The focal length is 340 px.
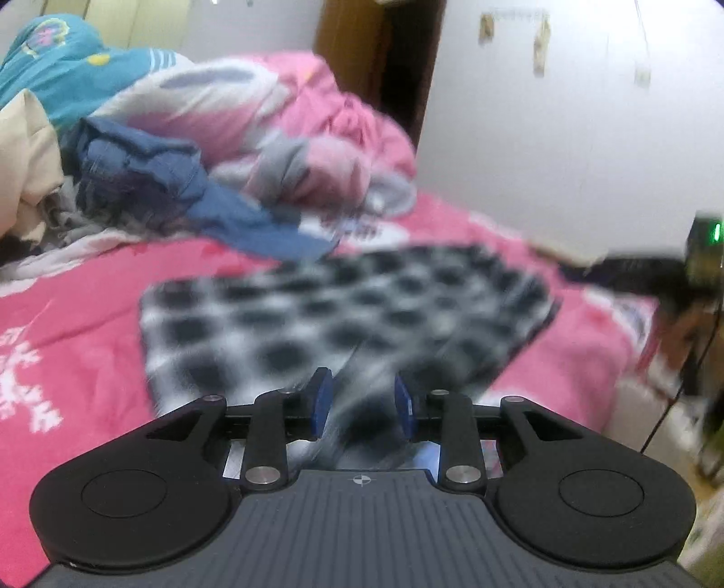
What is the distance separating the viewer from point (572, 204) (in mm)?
1390

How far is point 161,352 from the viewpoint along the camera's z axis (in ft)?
0.709

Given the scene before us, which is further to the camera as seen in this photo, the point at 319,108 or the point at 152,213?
the point at 319,108

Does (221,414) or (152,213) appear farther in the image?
(152,213)

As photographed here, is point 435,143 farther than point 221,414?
Yes

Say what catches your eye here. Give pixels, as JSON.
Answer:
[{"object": "green light", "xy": [716, 232]}]

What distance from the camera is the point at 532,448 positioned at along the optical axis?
64mm

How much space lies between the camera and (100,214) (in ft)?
1.326

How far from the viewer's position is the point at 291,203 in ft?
2.196

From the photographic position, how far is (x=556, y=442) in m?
0.066

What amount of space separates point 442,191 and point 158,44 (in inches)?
80.11

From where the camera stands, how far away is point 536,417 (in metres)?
0.081

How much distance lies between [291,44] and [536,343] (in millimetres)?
2700

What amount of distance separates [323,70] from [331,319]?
1.070m

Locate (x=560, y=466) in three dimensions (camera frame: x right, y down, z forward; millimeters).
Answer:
(42, 36, 57)

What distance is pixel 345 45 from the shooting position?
202.7 centimetres

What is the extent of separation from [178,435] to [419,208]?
92.2cm

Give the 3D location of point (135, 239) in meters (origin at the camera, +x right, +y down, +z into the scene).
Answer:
(-0.343, -0.088, 0.423)
